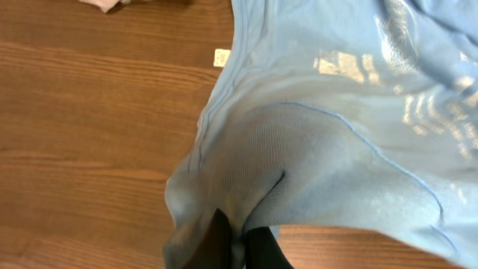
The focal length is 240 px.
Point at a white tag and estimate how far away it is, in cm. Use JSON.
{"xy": [221, 55], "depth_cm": 35.6}
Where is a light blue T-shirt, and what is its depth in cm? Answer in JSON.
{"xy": [364, 96], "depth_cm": 33.1}
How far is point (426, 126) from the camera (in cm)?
32.7
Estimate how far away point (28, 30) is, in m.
0.378
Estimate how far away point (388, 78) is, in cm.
33.0
